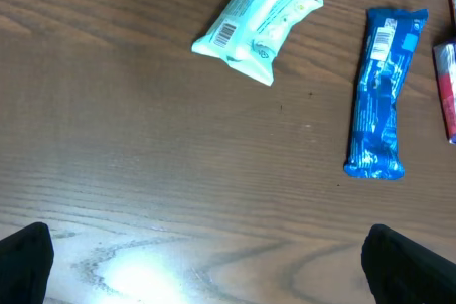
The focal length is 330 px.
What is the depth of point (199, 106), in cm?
33.5
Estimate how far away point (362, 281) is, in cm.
37.4
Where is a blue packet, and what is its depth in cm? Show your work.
Location: (395, 29)
Opposite edges: (373, 177), (398, 10)
Size in the image = sqrt((398 - 373)**2 + (177 - 10)**2) = 169 px
Real size ~ 18.7 cm
Distance from the camera = focal length * real size / size in the image = 330 * 18.7 / 169 = 36.5 cm
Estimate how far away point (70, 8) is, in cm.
31.0
